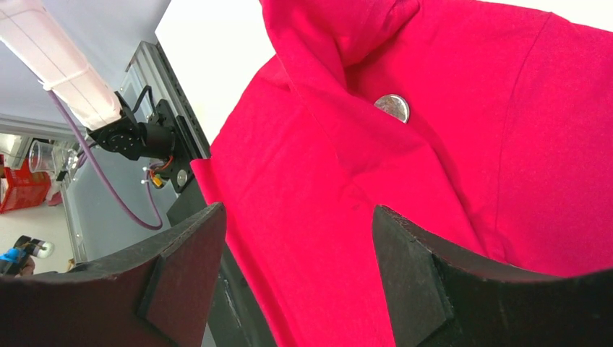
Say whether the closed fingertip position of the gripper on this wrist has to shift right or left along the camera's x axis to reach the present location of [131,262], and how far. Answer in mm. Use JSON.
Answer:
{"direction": "left", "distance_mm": 40}

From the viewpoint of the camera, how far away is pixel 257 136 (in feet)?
1.539

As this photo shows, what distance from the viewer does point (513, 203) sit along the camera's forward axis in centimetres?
27.1

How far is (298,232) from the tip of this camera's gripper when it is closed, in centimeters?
26.6

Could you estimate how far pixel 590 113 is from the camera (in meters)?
0.246

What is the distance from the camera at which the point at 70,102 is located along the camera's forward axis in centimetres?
42.8

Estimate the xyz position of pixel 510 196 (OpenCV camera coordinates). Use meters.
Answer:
(0.181, 0.020, 0.273)

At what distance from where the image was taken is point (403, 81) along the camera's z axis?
33.9cm

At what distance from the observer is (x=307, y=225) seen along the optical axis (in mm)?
402

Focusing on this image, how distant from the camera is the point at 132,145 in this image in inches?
20.26

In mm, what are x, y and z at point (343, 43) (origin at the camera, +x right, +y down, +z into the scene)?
(40, -134, 324)

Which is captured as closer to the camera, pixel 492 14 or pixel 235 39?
pixel 492 14

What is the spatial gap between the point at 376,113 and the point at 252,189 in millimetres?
237

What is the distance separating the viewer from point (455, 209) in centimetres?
28.1

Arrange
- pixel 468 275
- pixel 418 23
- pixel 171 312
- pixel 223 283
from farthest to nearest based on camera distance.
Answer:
pixel 223 283
pixel 418 23
pixel 171 312
pixel 468 275

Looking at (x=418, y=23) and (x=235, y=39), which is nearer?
(x=418, y=23)

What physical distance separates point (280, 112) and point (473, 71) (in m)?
0.245

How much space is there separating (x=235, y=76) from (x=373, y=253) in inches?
13.95

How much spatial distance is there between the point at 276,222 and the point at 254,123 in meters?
0.154

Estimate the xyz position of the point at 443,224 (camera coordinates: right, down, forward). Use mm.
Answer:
(127, 47, 286)

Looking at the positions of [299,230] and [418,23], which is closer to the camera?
[418,23]

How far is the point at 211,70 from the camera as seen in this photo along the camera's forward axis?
0.556m

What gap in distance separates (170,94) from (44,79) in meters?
0.242

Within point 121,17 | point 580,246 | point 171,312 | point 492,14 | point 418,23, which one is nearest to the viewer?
point 171,312

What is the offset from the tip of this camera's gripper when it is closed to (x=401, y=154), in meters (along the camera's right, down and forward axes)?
(0.100, -0.037, 0.162)

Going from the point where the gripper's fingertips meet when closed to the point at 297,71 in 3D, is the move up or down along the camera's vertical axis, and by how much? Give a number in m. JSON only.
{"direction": "up", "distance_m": 0.114}

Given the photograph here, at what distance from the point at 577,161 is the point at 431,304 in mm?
253
